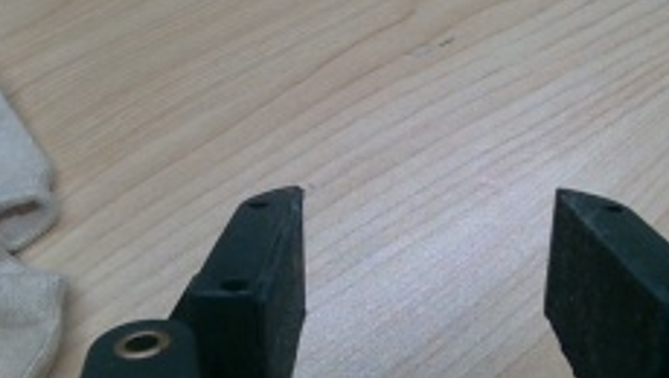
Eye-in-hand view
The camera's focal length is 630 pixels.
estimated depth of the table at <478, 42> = 0.222 m.
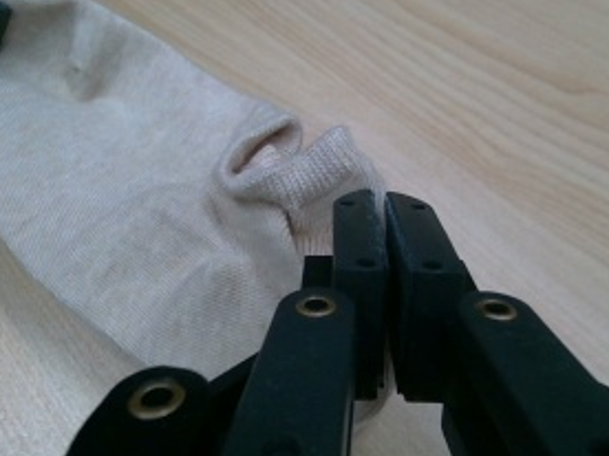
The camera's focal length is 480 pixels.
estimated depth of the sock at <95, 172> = 0.140 m.
